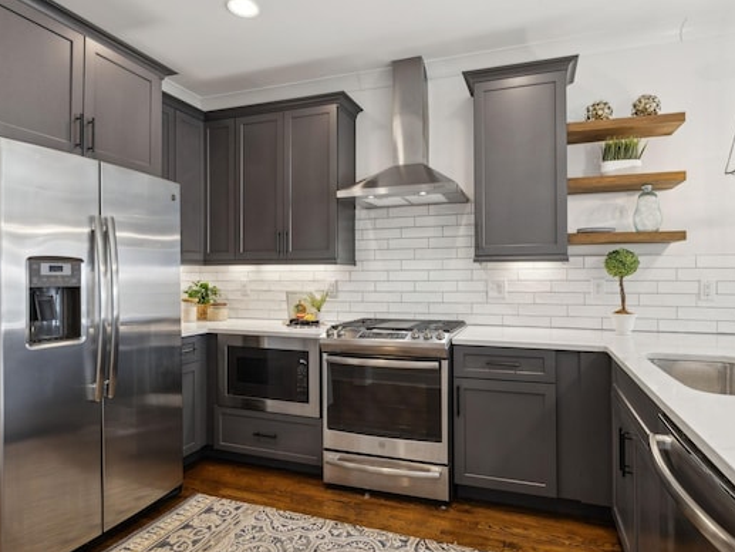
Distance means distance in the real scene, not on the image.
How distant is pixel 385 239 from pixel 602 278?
146cm

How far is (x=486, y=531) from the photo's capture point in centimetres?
230

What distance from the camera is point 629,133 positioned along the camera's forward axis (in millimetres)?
2668

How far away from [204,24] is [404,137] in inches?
54.1

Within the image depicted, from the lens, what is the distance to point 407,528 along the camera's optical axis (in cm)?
234

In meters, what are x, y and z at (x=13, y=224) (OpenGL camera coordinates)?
(-1.35, 0.20, -1.85)

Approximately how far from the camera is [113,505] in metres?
2.27

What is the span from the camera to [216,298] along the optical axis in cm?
385

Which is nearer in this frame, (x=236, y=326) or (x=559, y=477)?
(x=559, y=477)

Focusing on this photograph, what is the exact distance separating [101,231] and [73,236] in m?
0.12

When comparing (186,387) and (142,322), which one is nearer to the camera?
(142,322)

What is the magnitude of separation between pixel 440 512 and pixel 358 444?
58 centimetres

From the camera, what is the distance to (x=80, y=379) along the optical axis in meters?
2.11

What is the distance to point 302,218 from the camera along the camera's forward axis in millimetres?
3275

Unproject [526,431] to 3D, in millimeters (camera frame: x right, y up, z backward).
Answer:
(848, -826, -2428)

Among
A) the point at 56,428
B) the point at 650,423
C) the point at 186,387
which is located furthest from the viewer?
the point at 186,387

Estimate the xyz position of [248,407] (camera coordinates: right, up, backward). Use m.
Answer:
(-0.78, -0.87, -3.10)

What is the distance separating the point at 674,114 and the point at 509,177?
91cm

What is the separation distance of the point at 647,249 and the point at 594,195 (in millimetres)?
452

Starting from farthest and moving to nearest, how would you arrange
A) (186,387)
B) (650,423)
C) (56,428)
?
(186,387)
(56,428)
(650,423)

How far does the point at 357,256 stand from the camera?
3459 millimetres

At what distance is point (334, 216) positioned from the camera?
125 inches

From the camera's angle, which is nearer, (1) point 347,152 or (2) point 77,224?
(2) point 77,224
